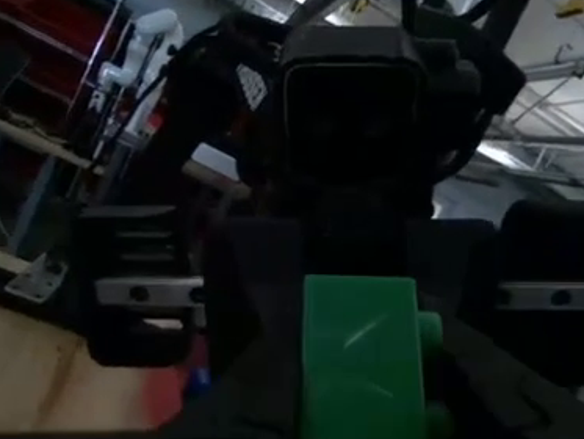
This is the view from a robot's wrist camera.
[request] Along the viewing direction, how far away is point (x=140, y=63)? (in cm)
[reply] Looks like 256 centimetres.
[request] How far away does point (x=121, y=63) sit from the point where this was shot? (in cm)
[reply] It's 262 centimetres away.
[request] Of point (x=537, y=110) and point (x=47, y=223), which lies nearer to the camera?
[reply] Point (x=47, y=223), by the look of it.
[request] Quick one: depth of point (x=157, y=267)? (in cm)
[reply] Maybe 17 centimetres.
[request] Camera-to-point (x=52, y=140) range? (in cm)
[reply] It's 272 centimetres away.
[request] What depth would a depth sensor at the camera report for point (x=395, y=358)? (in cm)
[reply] 8 centimetres, roughly.
